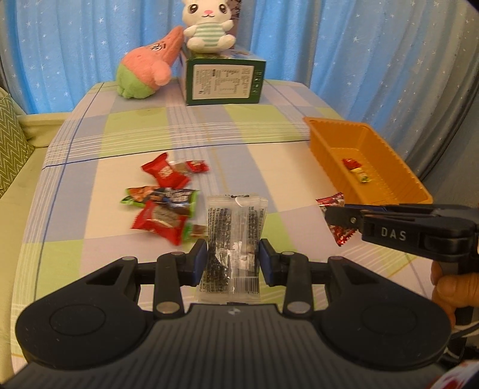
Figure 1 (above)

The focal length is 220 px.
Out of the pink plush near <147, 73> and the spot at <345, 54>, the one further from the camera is the spot at <345, 54>.
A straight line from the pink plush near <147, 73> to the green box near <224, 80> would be 0.20 metres long.
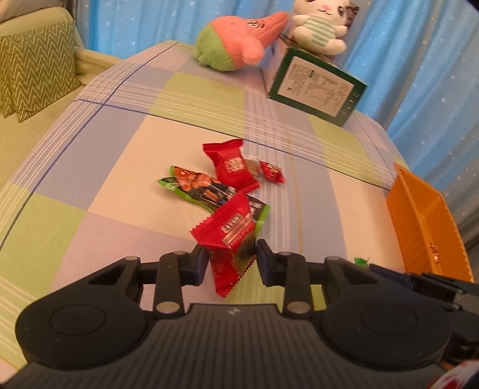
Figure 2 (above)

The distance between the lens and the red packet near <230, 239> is 0.13 metres.
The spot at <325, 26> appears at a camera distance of 0.34 metres.
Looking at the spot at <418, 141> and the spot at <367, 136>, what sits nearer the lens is the spot at <367, 136>.
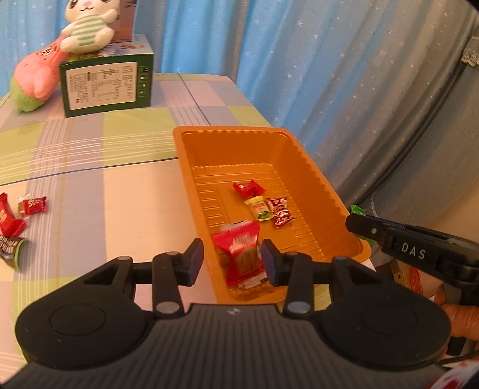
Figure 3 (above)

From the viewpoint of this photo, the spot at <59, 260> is 0.21 metres away.
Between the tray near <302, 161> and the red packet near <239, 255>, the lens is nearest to the red packet.
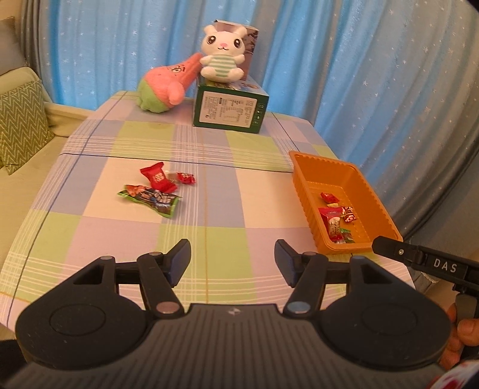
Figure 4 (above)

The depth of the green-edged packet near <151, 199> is 0.37 metres.
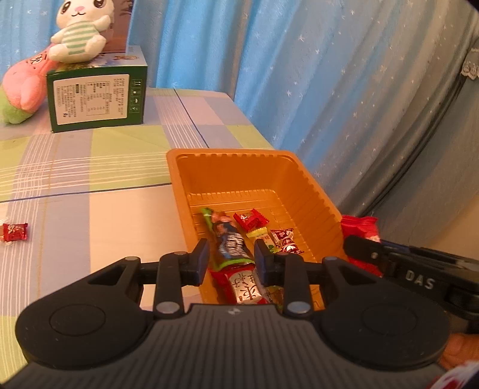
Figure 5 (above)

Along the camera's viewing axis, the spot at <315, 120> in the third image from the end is 0.96 metres out.
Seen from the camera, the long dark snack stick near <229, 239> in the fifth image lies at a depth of 0.25 metres.
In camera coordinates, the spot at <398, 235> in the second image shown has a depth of 0.30 metres.
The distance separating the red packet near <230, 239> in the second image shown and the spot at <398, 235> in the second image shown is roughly 0.33 metres.
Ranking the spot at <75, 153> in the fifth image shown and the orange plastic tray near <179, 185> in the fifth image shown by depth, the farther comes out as the spot at <75, 153> in the fifth image shown.
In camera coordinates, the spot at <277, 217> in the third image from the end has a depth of 0.33 metres.
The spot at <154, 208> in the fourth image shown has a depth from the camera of 0.38 metres.
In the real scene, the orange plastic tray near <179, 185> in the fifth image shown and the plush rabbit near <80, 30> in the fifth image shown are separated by 0.36 metres, point to point.
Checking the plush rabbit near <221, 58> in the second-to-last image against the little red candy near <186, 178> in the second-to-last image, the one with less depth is the little red candy.
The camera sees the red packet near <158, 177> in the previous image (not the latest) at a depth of 0.40 metres.
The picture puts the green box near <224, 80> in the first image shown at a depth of 0.51 metres.
